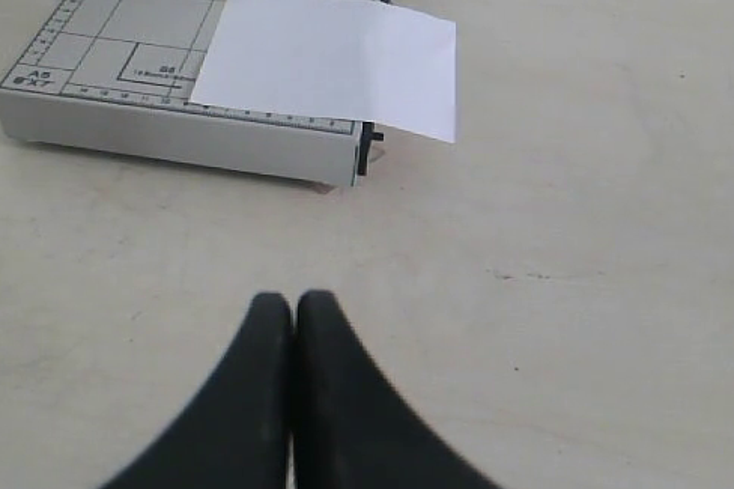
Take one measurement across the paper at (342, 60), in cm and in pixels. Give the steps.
Actual size ≈ 12.9 cm
Endpoints: (212, 41), (455, 78)
Size in the image = √((455 − 212)² + (78 − 41)²) = 246 px
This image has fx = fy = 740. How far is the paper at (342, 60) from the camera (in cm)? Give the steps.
Depth = focal length × actual size / size in the image = 740 × 12.9 / 246 = 38.8 cm
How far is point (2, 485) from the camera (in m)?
0.26
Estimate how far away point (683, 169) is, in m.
0.39
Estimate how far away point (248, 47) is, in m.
0.39
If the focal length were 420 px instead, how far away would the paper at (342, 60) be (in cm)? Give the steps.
Depth = focal length × actual size / size in the image = 420 × 12.9 / 246 = 22.0 cm
